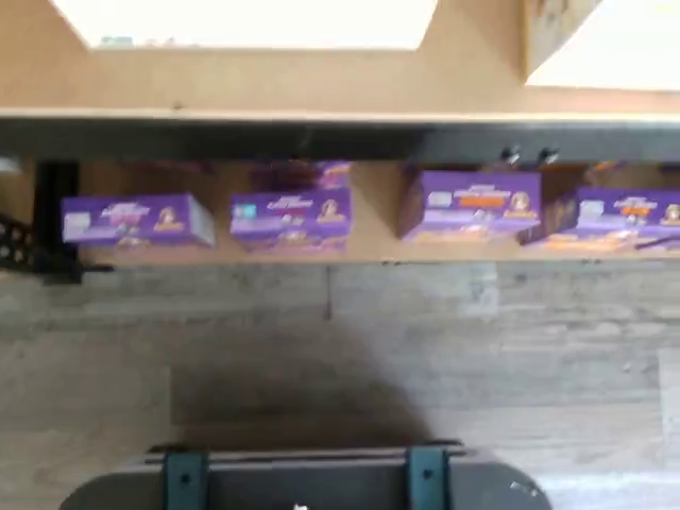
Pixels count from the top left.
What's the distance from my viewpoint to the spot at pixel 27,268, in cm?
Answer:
Around 81.4 centimetres
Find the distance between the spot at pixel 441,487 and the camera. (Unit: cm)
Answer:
Around 63.5 centimetres
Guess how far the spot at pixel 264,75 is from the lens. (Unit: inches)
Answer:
Around 11.1 inches
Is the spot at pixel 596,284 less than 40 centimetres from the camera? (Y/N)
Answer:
N
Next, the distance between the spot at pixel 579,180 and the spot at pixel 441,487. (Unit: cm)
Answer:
Around 50.0 centimetres
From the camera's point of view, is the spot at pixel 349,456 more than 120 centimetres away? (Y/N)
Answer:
N
